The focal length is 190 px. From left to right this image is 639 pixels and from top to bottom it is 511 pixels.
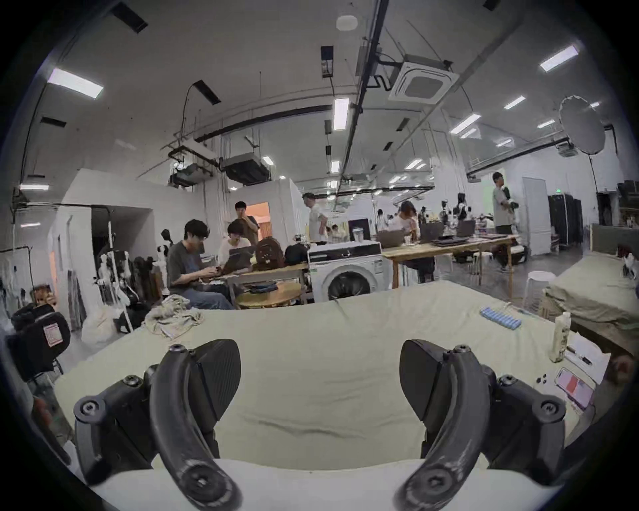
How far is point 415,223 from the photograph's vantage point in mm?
2199

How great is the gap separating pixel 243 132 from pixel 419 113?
6.704 meters

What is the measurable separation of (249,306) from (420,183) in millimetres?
8933

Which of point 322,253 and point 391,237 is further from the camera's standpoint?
point 391,237

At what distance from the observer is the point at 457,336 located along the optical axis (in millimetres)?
485

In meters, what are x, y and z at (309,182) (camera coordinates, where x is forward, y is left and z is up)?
(8.410, 0.488, 3.420)

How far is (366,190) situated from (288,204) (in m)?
4.100

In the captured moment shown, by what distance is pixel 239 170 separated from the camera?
4984 mm

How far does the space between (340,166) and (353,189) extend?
1578mm

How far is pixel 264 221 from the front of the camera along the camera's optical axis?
6.333 meters

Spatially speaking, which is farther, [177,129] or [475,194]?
[475,194]

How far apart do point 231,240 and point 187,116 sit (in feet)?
17.362

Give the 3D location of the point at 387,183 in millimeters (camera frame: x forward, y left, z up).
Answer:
(8195, -3213, 3442)

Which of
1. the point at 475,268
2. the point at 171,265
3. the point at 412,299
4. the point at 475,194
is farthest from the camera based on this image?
the point at 475,194

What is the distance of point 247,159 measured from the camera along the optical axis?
183.16 inches

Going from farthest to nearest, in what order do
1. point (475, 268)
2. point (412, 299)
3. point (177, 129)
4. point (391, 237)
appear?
point (177, 129)
point (475, 268)
point (391, 237)
point (412, 299)

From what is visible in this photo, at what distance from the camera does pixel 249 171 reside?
5.170 metres

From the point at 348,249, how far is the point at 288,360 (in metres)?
1.029

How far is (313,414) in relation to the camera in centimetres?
32.5

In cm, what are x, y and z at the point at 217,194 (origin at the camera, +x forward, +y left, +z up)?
(560.2, 346.4, 206.3)

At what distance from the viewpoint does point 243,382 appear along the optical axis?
0.440 m

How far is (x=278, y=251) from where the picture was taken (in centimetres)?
155.3

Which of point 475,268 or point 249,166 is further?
point 249,166
